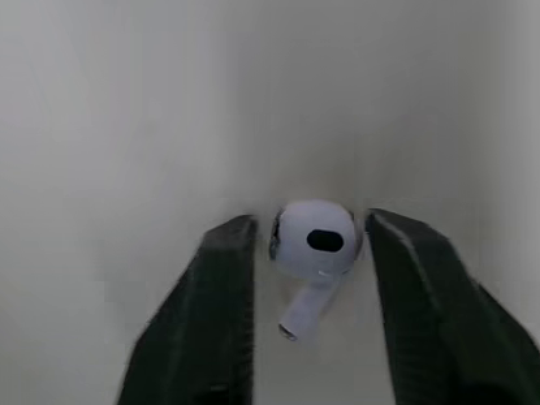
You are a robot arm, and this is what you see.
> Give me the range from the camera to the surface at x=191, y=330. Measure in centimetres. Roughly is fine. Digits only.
7
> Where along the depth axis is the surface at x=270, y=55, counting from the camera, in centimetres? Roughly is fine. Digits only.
9
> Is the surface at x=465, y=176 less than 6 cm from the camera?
no
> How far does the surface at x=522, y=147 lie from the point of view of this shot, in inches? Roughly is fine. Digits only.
4
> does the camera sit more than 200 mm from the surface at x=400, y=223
no
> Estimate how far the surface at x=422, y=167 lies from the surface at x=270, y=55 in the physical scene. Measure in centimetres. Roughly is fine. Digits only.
4
